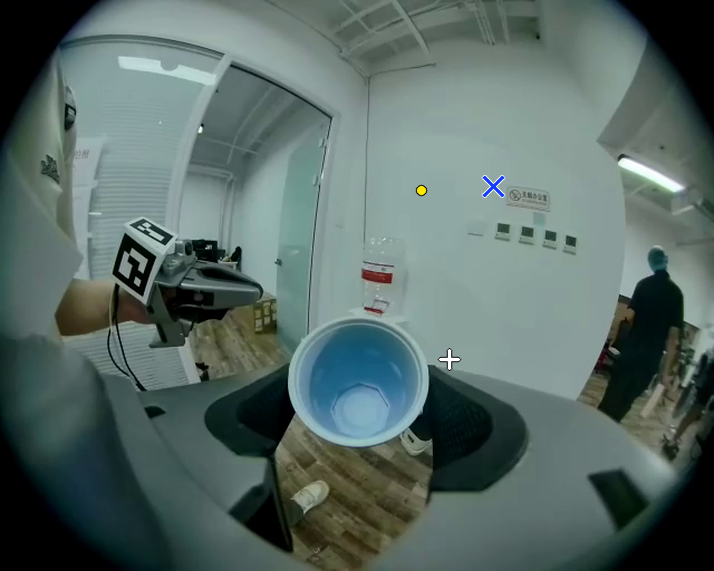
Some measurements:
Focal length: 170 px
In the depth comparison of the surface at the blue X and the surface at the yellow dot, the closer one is the surface at the blue X.
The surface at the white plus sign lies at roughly 95.6 cm from the camera.
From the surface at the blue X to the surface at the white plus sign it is 106.9 cm.
